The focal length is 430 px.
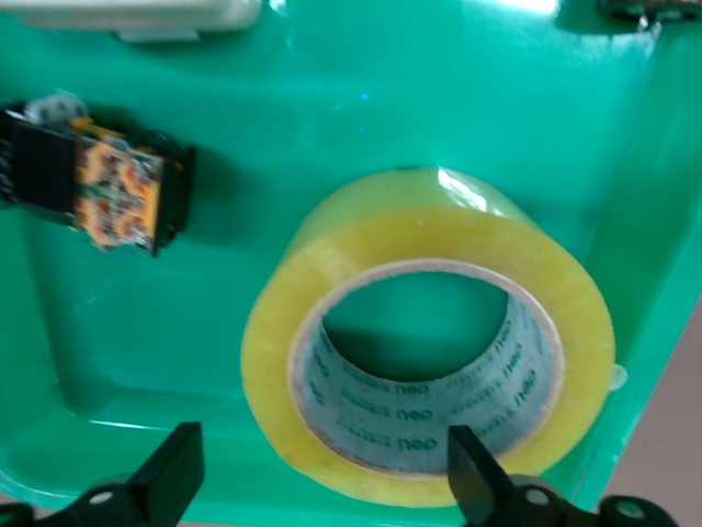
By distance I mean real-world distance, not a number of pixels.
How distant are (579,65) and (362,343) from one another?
0.414 feet

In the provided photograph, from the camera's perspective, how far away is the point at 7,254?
15.8 cm

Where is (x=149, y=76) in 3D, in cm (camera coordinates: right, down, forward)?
(-6.6, -6.2, 13.7)

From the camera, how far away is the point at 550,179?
0.486 feet

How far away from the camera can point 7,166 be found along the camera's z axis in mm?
122

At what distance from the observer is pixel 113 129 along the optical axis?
0.460 ft

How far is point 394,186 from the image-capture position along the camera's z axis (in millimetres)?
127

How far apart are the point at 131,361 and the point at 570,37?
8.19 inches

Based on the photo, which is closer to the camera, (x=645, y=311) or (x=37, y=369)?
(x=645, y=311)

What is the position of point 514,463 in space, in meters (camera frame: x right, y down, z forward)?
(0.054, 0.066, 0.143)

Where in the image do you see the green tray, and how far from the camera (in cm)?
(275, 144), 14.6 cm

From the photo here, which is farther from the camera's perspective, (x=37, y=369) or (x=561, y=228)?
(x=37, y=369)

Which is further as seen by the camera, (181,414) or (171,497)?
(181,414)

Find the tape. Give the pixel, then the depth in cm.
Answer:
(428, 356), 18.2 cm

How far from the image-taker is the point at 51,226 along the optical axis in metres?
0.161

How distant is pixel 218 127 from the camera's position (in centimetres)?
14.4

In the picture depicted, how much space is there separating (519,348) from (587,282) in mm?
50

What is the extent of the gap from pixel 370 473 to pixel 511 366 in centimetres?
6.5

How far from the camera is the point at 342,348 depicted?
0.595 feet
